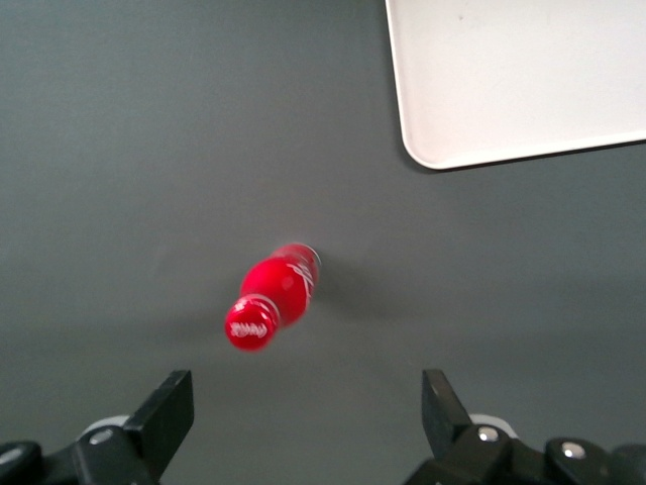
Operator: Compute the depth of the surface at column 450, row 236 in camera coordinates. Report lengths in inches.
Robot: 15.2 inches
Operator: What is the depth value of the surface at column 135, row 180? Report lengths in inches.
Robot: 15.5 inches
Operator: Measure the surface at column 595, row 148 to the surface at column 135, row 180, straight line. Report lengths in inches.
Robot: 17.8 inches
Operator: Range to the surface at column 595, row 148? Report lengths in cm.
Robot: 36.7 centimetres
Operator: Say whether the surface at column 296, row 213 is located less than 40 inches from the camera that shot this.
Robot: yes
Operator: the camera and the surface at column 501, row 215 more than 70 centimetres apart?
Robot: no
